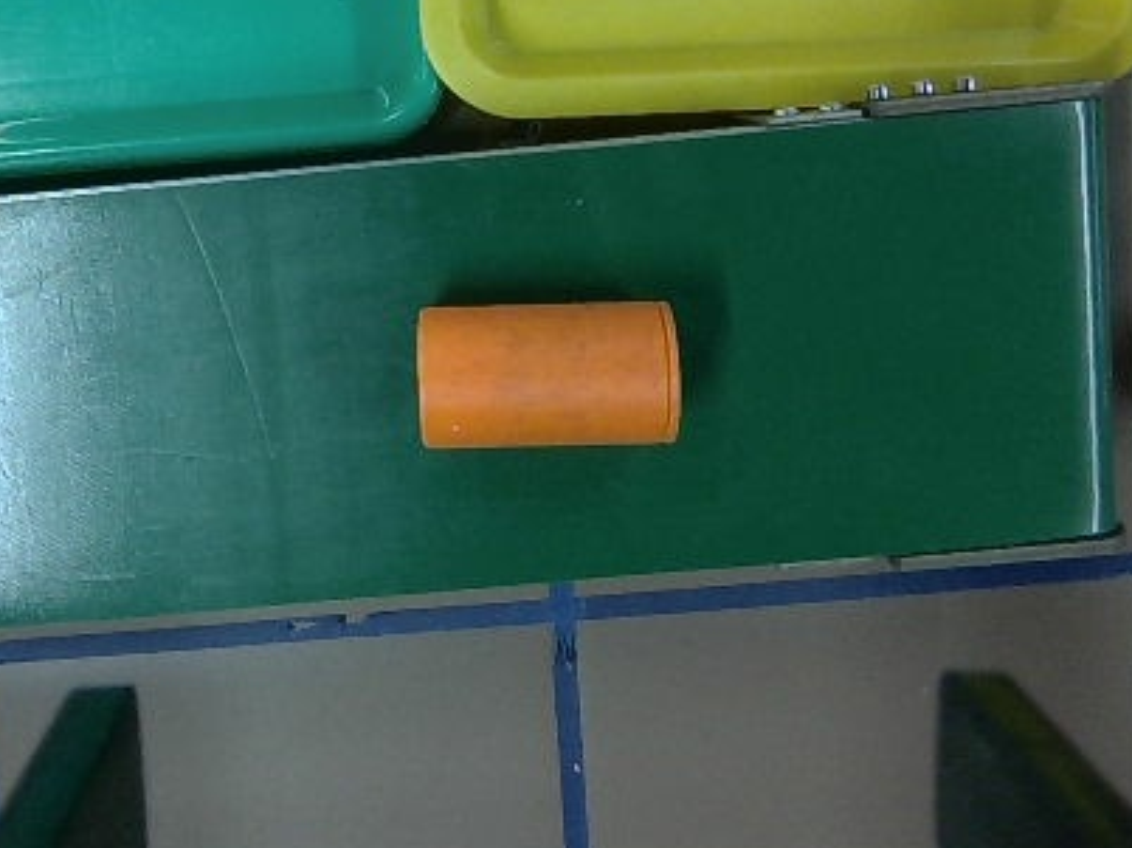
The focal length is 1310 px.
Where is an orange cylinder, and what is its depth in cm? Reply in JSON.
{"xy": [556, 376], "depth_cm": 41.1}
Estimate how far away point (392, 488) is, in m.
0.448
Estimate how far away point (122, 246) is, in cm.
43.9
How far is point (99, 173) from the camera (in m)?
0.488
